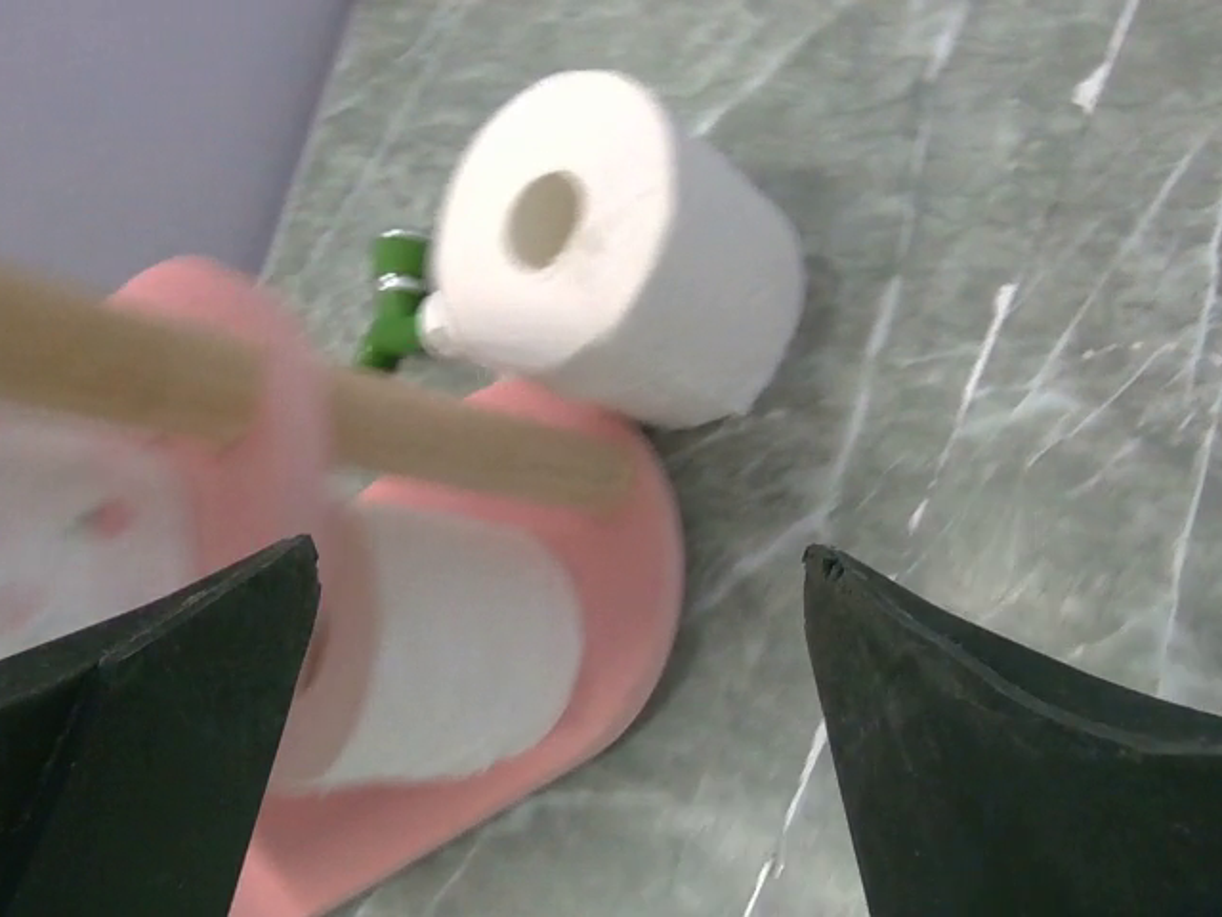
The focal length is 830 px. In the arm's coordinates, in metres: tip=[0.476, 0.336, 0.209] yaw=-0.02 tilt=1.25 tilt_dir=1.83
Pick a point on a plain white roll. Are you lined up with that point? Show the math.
Plain white roll: pixel (613, 247)
Where the gripper would land if lowered vertically: (913, 621)
Error right in the image ≈ -0.049 m
Error up in the image ≈ 0.115 m
Image right, in the arm's axes = (cos(yaw), sin(yaw)) = (cos(-0.02), sin(-0.02)) = (1.000, -0.020)
Image up, in the arm's axes = (-sin(yaw), cos(yaw)) = (0.020, 1.000)
Move = error right · image right + error up · image up = -0.049 · (1.000, -0.020) + 0.115 · (0.020, 1.000) = (-0.047, 0.116) m
Target = tip + move = (0.476, 0.336) + (-0.047, 0.116) = (0.429, 0.452) m
Distance to move = √((-0.047)² + 0.116²) = 0.125 m
Lined up (within 0.02 m)? 0.125 ≥ 0.02, so no
